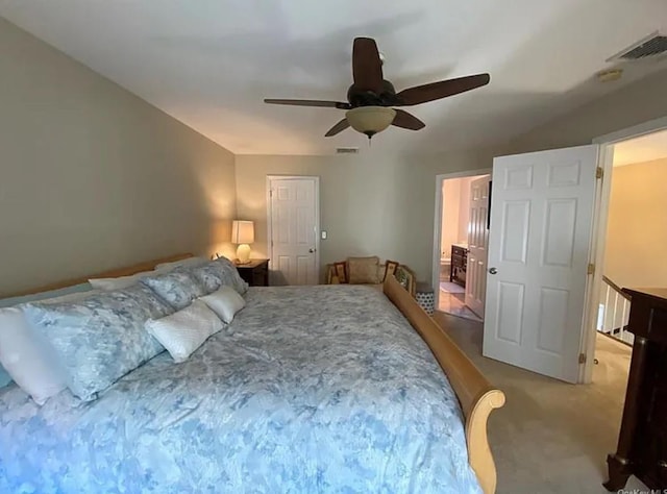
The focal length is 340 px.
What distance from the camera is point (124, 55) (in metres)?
2.16

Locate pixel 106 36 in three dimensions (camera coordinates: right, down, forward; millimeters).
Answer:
(-1306, -1210, 1938)

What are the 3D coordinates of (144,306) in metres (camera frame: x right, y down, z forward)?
(-0.99, 0.31, 1.76)

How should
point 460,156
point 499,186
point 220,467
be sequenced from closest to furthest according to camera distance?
point 220,467, point 499,186, point 460,156

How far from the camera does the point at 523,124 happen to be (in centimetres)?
371

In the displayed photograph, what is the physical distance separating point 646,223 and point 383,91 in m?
5.21

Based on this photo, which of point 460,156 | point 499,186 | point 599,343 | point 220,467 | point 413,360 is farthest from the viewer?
point 460,156

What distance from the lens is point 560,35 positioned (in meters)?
2.08

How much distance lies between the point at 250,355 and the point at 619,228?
6.06 metres

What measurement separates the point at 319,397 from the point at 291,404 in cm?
12

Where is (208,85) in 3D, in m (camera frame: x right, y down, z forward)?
(-0.97, -1.26, 2.62)

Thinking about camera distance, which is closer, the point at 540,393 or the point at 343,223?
the point at 540,393

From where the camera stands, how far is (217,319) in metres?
2.09

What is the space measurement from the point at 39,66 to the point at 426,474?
9.48 feet

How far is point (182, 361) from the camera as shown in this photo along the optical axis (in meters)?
1.65

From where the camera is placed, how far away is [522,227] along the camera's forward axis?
3.29 m

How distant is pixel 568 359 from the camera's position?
10.1 ft

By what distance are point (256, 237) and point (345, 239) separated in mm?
1440

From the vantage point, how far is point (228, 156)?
504cm

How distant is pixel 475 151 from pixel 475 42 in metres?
2.87

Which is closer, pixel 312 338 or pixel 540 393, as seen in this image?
pixel 312 338

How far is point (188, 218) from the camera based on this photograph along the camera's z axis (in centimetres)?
371

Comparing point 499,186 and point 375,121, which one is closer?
point 375,121
